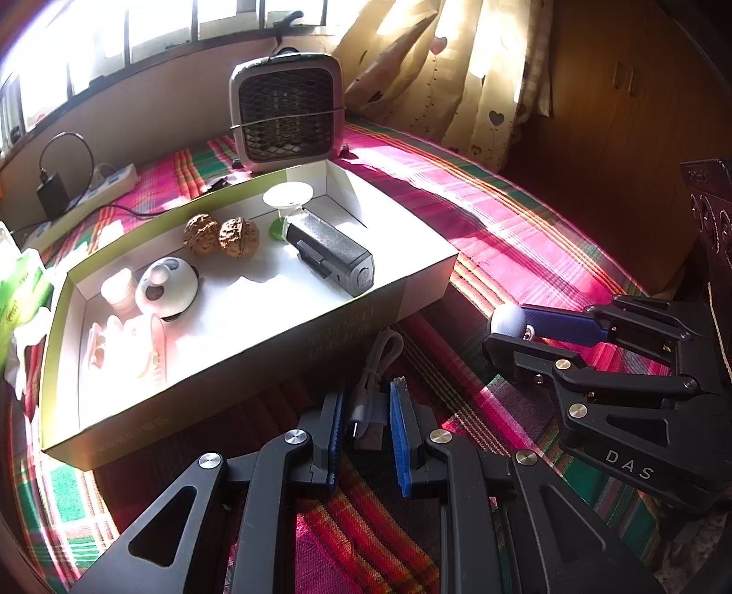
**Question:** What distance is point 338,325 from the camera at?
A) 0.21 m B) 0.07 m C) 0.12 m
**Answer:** C)

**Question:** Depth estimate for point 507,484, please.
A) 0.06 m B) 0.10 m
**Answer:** A)

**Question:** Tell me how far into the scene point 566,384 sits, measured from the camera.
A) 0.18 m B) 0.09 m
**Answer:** B)

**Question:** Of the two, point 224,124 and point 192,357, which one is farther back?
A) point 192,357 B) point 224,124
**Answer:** B)

